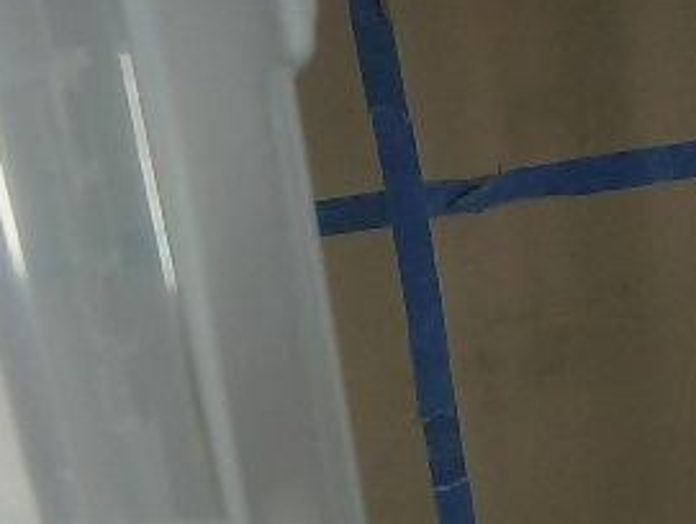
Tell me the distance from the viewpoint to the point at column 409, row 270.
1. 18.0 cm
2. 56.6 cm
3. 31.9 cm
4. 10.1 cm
3
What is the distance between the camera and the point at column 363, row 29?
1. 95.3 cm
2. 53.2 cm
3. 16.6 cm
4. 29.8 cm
4
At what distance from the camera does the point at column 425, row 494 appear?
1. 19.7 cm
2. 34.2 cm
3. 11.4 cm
2
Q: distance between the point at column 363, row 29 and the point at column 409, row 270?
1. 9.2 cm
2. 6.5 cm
2
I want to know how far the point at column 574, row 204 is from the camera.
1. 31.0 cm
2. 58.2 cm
1
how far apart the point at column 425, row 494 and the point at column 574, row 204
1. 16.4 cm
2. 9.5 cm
2
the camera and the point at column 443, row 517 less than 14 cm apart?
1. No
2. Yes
1
